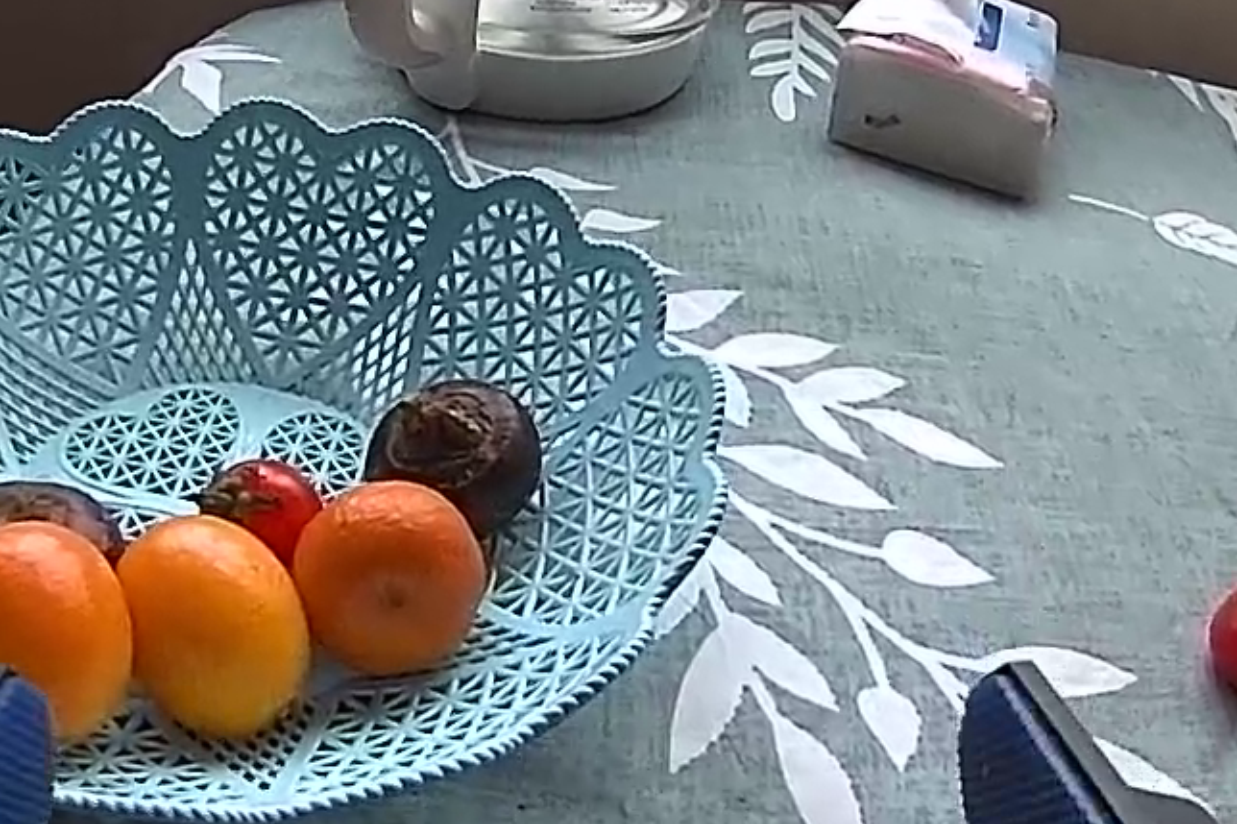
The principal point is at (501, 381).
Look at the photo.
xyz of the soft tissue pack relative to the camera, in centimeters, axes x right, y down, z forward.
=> (18.1, -11.2, 45.1)
